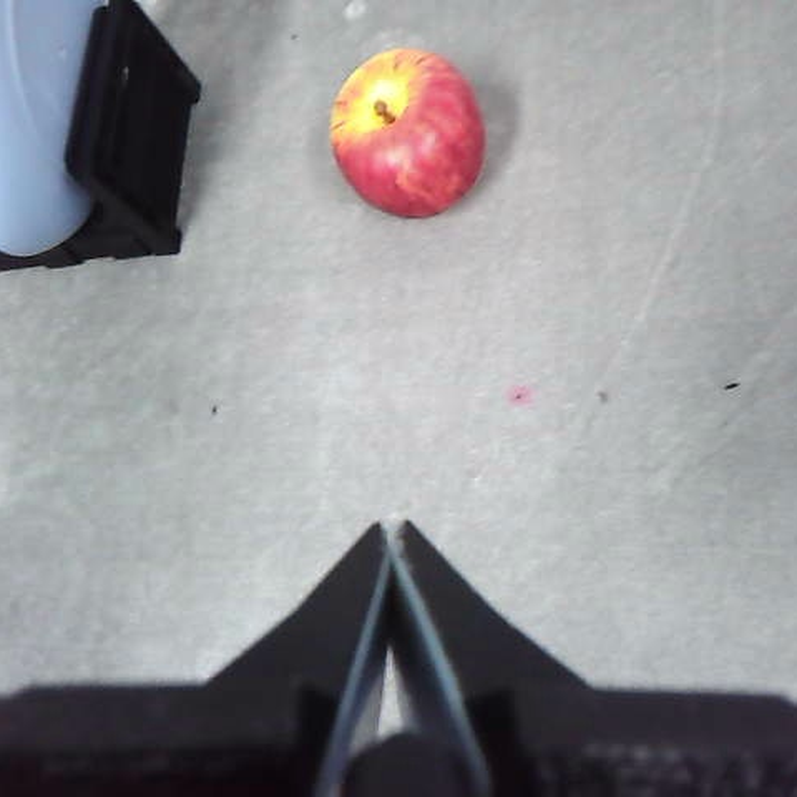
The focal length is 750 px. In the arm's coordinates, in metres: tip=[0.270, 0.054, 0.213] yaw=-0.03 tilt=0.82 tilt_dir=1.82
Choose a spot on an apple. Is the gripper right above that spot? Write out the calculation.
Apple: at (405, 117)
Where the gripper would land: (526, 644)
Gap right in the picture ≈ -0.032 m
Gap up in the picture ≈ 0.223 m
Picture right, in the arm's axes = (cos(yaw), sin(yaw)) = (cos(-0.03), sin(-0.03)) = (1.000, -0.030)
Picture up, in the arm's axes = (-sin(yaw), cos(yaw)) = (0.030, 1.000)
Move = gap right × picture right + gap up × picture up = -0.032 × (1.000, -0.030) + 0.223 × (0.030, 1.000) = (-0.025, 0.224) m
Goal = tip + move = (0.270, 0.054) + (-0.025, 0.224) = (0.245, 0.278) m
Length of the move = √((-0.025)² + 0.224²) = 0.225 m
Lined up (within 0.02 m)? 0.225 ≥ 0.02, so no
